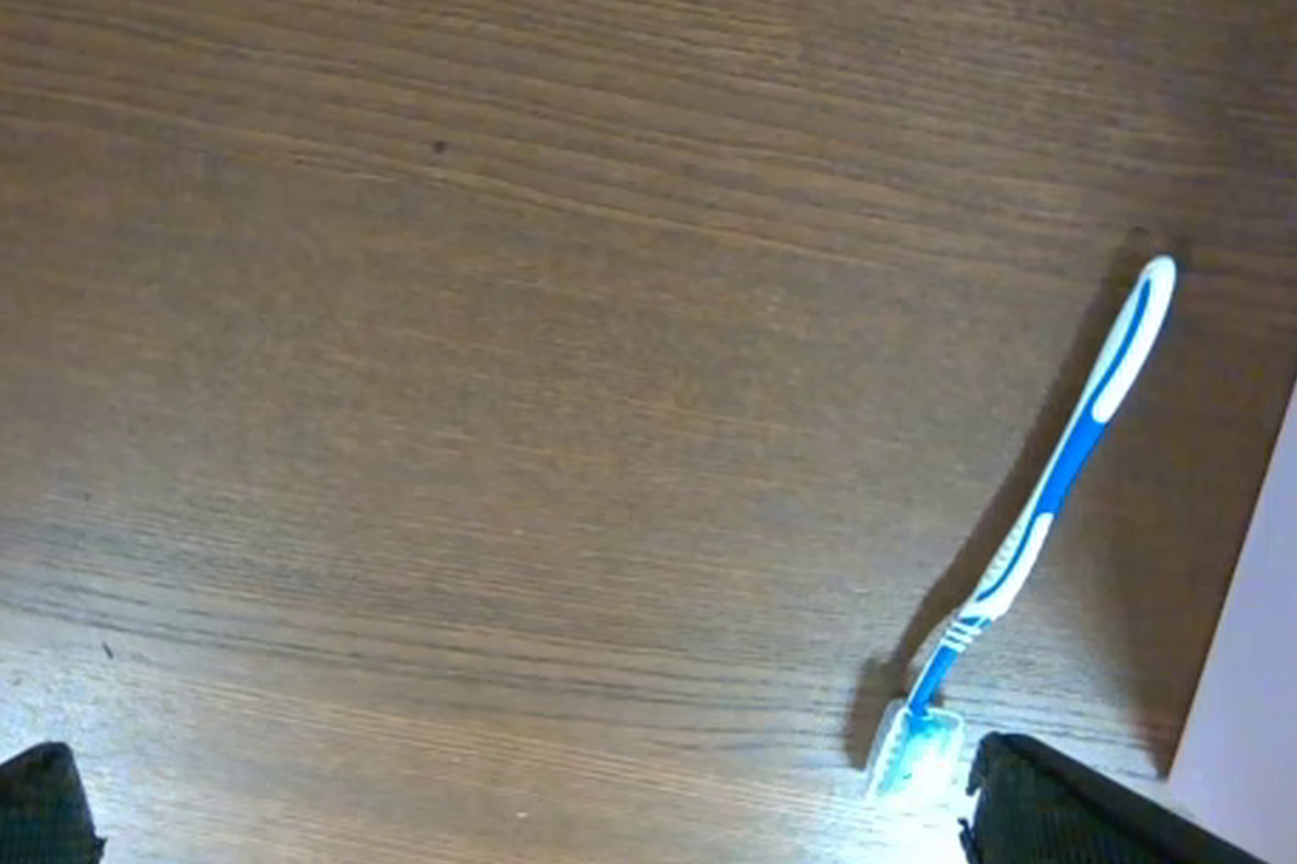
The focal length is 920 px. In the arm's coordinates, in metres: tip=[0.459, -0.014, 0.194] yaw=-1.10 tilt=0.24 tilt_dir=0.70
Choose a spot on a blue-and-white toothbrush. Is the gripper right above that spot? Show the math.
Blue-and-white toothbrush: at (918, 743)
Going straight down, the gripper lands at: (576, 432)
Gap right in the picture ≈ 0.116 m
Gap up in the picture ≈ -0.103 m
Picture right, in the arm's axes = (cos(yaw), sin(yaw)) = (cos(-1.10), sin(-1.10)) = (0.454, -0.891)
Picture up, in the arm's axes = (-sin(yaw), cos(yaw)) = (0.891, 0.454)
Move = gap right × picture right + gap up × picture up = 0.116 × (0.454, -0.891) + (-0.103) × (0.891, 0.454) = (-0.039, -0.150) m
New position = tip + move = (0.459, -0.014) + (-0.039, -0.150) = (0.420, -0.164) m
Length of the move = √((-0.039)² + (-0.150)²) = 0.155 m
Lined up (within 0.02 m)? 0.155 ≥ 0.02, so no
